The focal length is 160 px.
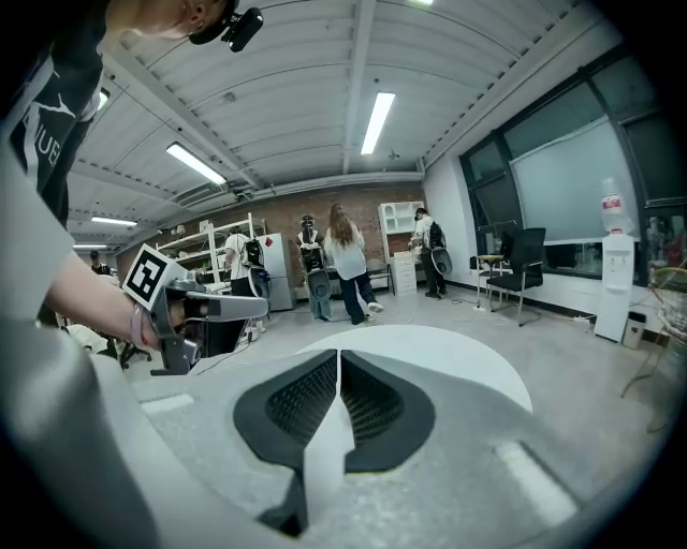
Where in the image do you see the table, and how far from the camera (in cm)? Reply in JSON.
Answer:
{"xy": [439, 347], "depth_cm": 34.6}

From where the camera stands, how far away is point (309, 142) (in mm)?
2237

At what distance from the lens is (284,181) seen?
11.137ft

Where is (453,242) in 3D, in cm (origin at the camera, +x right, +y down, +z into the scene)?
(223.2, -53.4, 283.2)

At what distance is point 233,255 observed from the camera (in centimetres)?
176.6

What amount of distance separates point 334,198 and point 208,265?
3.116 meters

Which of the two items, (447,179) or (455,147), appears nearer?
(455,147)

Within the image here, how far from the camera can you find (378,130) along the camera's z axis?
1719 millimetres

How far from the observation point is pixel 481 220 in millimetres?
2316

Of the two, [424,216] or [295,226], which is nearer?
[424,216]

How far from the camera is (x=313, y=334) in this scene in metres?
1.920

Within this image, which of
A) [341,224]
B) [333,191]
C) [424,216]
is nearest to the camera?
[341,224]

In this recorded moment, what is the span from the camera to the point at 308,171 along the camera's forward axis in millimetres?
3147

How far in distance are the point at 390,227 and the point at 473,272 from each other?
1818 mm

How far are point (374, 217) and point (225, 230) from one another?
3.224 m

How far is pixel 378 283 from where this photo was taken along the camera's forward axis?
348.7cm

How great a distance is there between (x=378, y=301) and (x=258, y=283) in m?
1.975

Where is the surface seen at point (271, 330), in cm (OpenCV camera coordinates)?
(-98.3, 86.0, 210.4)
